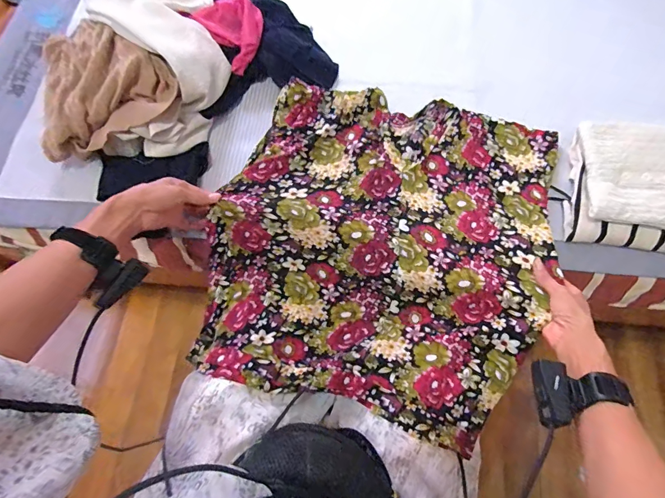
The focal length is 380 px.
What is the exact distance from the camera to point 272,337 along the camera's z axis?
0.585m

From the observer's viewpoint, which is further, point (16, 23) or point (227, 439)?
point (16, 23)

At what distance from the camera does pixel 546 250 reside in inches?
21.65

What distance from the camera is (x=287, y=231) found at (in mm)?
608

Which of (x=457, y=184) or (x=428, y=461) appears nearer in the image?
(x=428, y=461)

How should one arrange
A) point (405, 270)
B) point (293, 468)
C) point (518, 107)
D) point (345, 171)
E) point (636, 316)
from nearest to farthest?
point (293, 468)
point (405, 270)
point (345, 171)
point (518, 107)
point (636, 316)

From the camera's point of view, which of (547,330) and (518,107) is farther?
(518,107)

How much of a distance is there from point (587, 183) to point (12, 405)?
2.463ft

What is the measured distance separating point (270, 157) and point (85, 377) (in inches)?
31.74

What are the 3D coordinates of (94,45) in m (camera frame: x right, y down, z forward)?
(-0.379, -0.326, 0.631)

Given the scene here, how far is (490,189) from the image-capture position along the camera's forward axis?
626 mm

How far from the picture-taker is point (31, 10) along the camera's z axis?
2.576ft

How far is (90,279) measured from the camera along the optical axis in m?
0.451

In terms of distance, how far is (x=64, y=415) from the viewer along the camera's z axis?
0.346 metres

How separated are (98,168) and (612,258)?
880mm

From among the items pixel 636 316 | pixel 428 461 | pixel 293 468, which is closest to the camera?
pixel 293 468

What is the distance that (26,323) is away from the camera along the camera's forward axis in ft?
1.260

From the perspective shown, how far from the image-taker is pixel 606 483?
1.064 feet

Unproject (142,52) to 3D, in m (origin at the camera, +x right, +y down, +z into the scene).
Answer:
(-0.300, -0.313, 0.622)

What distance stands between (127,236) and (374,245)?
345 millimetres

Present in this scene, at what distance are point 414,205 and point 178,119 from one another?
41.1cm

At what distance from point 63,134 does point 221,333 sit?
0.403 metres

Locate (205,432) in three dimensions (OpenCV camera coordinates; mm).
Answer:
(-167, 245, 517)
